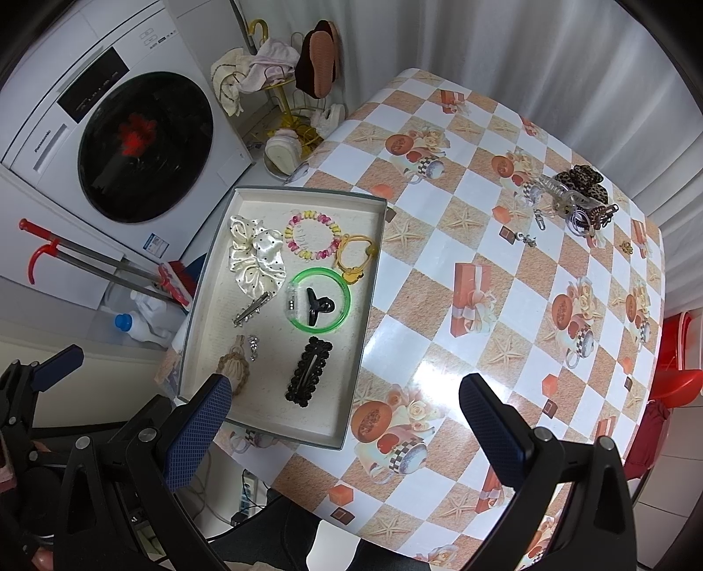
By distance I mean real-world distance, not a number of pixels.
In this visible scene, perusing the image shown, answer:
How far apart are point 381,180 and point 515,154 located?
265mm

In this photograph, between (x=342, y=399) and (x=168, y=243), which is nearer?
(x=342, y=399)

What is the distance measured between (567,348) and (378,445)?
291mm

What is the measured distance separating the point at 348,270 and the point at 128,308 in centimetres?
90.7

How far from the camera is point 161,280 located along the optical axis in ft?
2.358

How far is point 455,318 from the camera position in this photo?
307mm

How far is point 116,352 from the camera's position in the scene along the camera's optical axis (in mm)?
582

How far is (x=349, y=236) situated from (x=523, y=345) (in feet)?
0.870

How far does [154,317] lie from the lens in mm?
758

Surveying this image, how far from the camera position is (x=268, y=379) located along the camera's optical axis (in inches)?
11.96

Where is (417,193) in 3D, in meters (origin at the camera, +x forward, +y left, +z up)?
(0.349, -0.102, 0.149)

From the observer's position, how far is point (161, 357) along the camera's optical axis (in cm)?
77.9

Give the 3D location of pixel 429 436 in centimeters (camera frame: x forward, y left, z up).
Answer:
(27.8, -10.0, -16.0)

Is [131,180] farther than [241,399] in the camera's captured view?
Yes

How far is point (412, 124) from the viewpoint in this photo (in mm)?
381

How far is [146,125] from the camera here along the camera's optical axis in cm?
49.6

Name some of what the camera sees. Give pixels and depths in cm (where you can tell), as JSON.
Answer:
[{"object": "bead bracelet", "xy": [313, 235]}, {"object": "table", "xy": [440, 316], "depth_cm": 30.9}, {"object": "black beaded barrette", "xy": [309, 371], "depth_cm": 29.5}, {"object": "tray", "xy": [371, 281], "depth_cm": 30.1}, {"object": "green bangle", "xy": [320, 299]}, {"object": "polka-dot scrunchie", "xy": [255, 259], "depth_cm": 31.6}]

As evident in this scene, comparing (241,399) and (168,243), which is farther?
(168,243)
